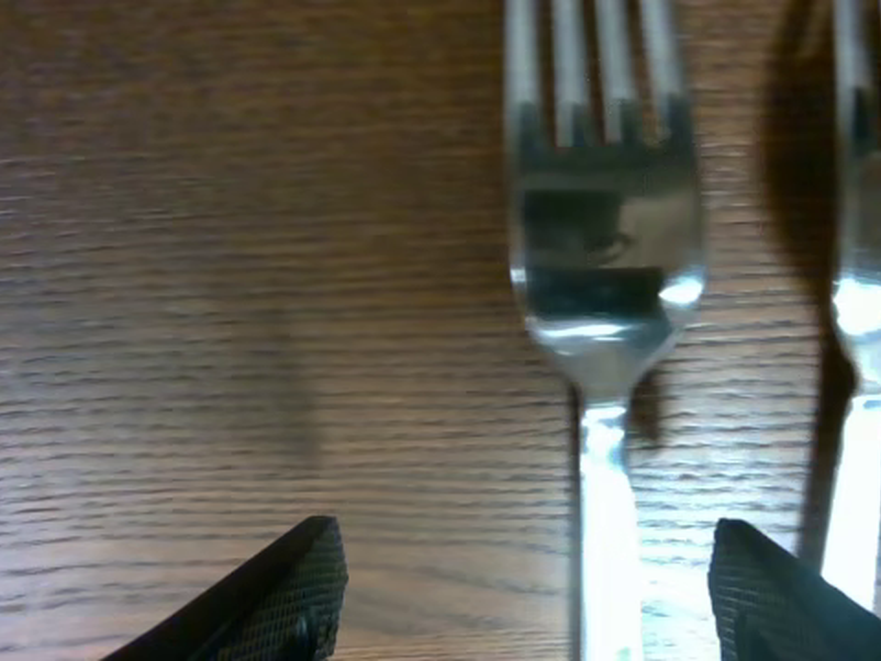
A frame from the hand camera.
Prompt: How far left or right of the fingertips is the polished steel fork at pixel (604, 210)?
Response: Around 1.2 cm to the right.

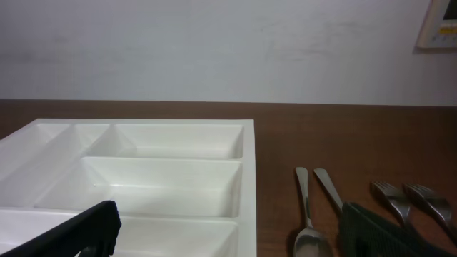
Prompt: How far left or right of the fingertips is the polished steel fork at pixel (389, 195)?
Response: Around 21.7 cm to the right.

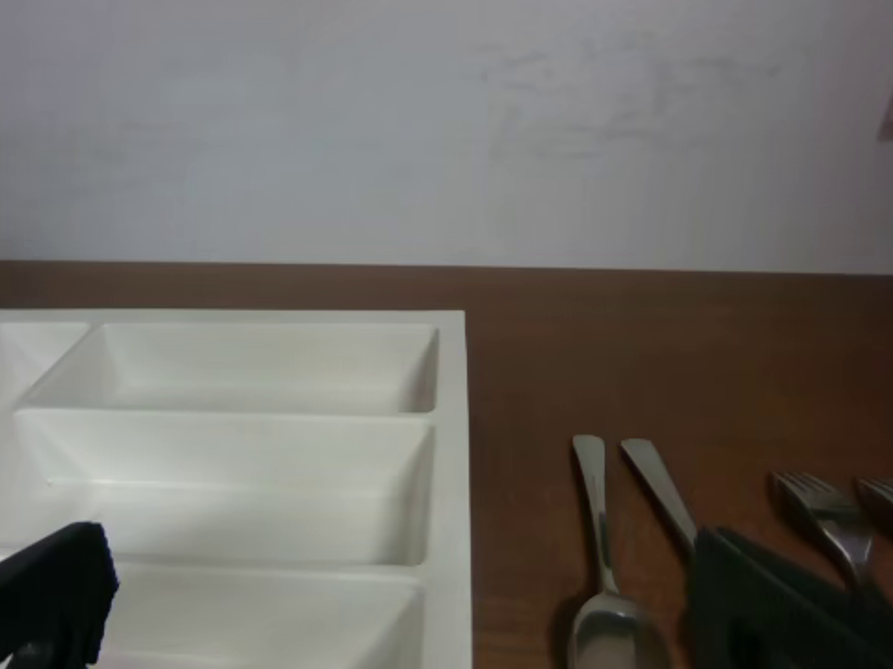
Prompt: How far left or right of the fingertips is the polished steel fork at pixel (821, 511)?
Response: Around 21.8 cm to the right.

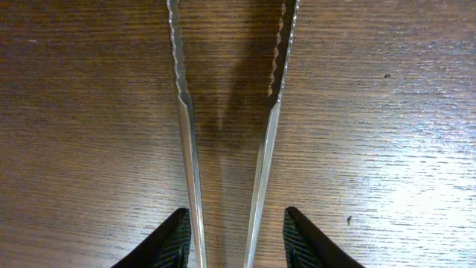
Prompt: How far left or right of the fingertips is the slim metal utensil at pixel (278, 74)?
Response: Around 1.7 cm to the right.

